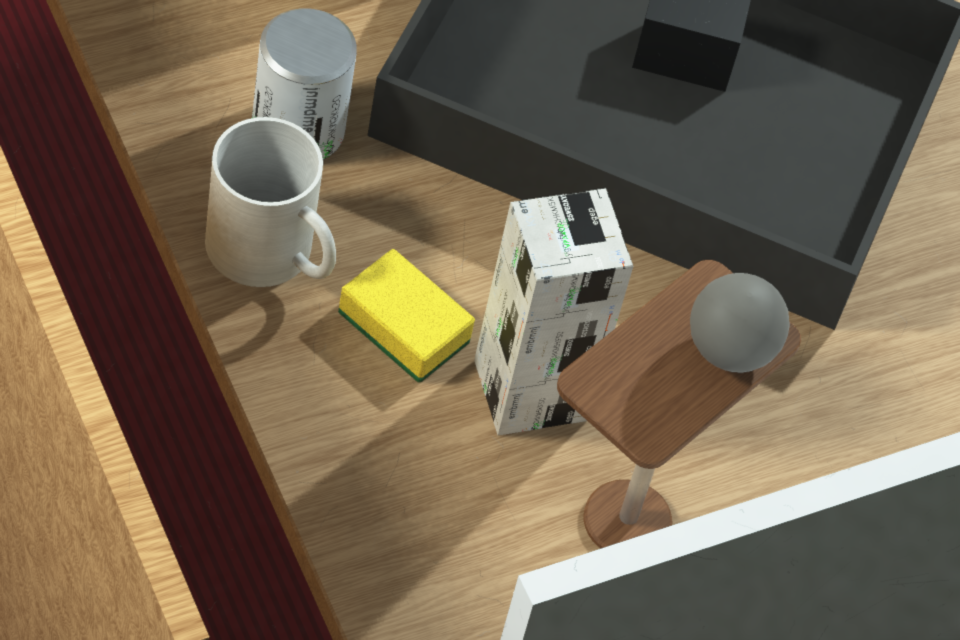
Input: Can you tell how far the can at 307,74 is from the camera? [metres] Number only.
Output: 2.28
Input: What is the depth value of the mug at 266,228? [metres] Number only.
Output: 2.24
Input: Tell me the distance between the camera and the box at 549,304. [metres] Number only.
Output: 2.12
Input: Between the spot at 778,83 and the ball at 739,322, what's closest to the camera?
Output: ball at 739,322
Input: what is distance of the spot at 653,302 to the camera
[metres] Number only.
Output: 2.07
